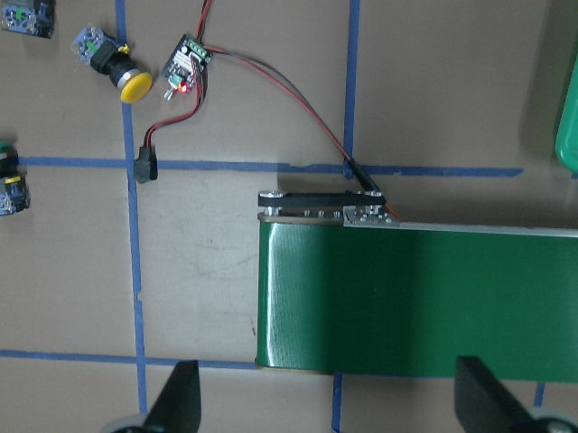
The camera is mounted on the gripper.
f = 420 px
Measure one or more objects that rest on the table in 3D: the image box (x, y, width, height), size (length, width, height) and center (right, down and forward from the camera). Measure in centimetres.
yellow push button: [121, 72, 32, 32], [3.7, 1.4, 3.3], [-15.3, -13.1, 43.1] cm
black cable connector: [134, 145, 24, 38], [3.7, 2.1, 1.6], [-15.4, -5.7, 45.5] cm

